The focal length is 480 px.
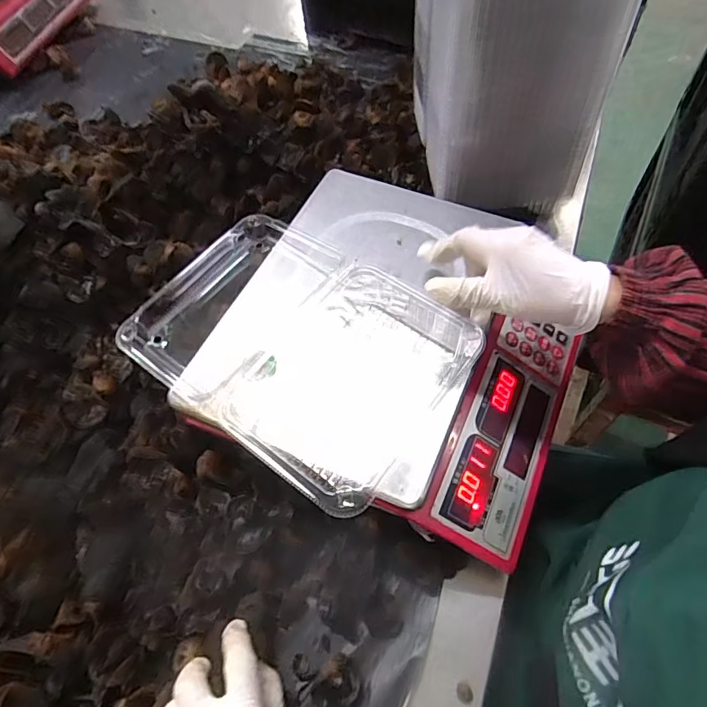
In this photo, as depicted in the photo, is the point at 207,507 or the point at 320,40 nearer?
the point at 207,507

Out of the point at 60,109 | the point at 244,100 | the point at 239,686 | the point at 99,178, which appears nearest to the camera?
the point at 239,686

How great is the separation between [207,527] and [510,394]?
0.918 feet

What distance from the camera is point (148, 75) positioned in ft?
2.89

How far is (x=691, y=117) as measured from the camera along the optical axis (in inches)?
23.84

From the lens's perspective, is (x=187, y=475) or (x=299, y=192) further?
(x=299, y=192)

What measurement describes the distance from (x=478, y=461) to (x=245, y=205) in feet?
1.38

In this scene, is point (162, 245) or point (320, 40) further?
point (320, 40)

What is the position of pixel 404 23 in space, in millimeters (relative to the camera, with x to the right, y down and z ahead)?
(93, -577, 814)

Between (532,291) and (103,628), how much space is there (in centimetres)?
40.7

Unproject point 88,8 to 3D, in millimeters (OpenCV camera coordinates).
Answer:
(-554, -734, 1059)

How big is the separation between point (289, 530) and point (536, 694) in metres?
0.23

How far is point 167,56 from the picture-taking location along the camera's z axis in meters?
0.90

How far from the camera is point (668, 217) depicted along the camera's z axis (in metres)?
0.47

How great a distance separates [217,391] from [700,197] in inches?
19.30

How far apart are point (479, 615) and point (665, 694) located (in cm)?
19.5

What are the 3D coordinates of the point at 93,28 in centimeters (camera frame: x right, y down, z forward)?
(-49.8, -63.4, 97.1)

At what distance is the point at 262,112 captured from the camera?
0.62 m

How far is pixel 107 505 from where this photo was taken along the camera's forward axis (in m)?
0.43

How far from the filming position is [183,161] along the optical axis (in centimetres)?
57.8

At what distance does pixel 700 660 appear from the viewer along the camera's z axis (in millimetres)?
202

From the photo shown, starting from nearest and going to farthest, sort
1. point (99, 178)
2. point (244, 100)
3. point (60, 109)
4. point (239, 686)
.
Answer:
point (239, 686)
point (99, 178)
point (244, 100)
point (60, 109)

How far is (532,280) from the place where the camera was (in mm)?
318
